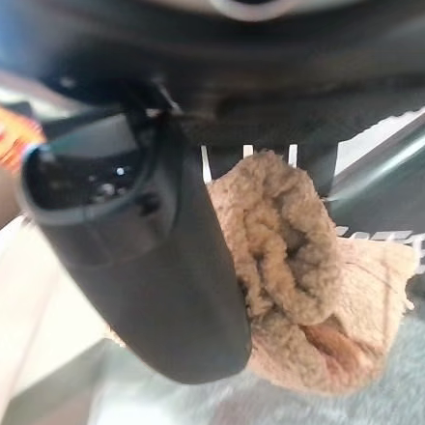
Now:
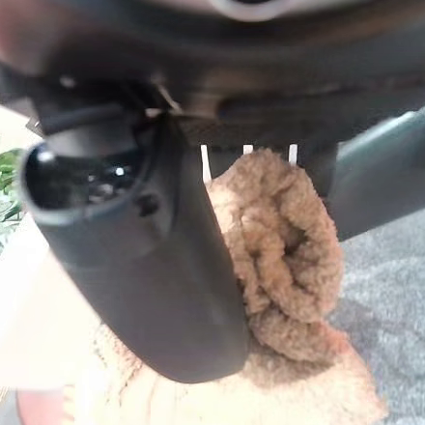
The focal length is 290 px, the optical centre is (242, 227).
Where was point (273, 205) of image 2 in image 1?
moved
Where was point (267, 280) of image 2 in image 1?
moved
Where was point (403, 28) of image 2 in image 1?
on the gripper
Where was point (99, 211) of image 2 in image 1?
on the gripper
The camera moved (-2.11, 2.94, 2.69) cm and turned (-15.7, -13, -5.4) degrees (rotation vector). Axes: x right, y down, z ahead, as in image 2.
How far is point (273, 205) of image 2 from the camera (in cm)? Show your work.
Same point in image 1: it moved, so can't triangulate
Depth by eye ≈ 8.7 cm
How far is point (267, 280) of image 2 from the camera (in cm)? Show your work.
Same point in image 1: it moved, so can't triangulate
Depth by eye ≈ 8.2 cm
